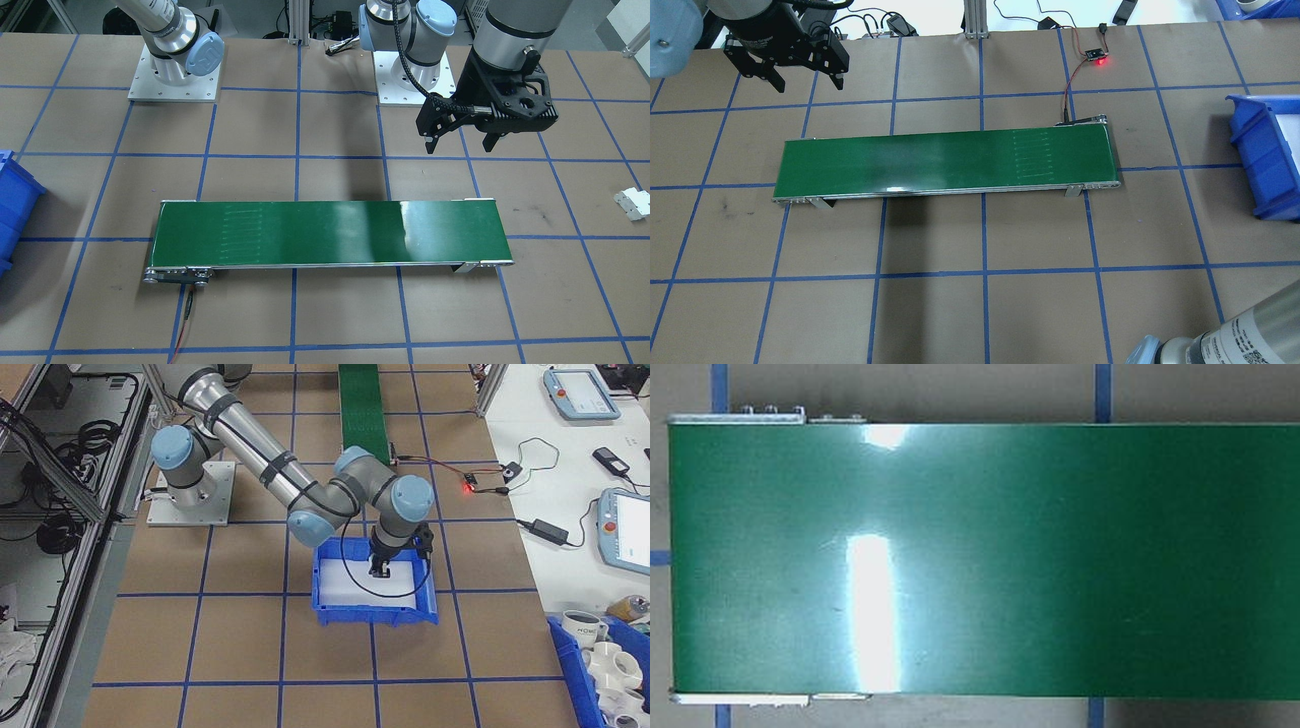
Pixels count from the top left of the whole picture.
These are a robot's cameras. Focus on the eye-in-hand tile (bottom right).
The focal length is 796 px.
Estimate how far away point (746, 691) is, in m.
0.443
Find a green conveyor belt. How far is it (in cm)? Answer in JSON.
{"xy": [1127, 557], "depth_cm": 43.1}
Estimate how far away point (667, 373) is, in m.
0.506
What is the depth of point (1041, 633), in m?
0.435
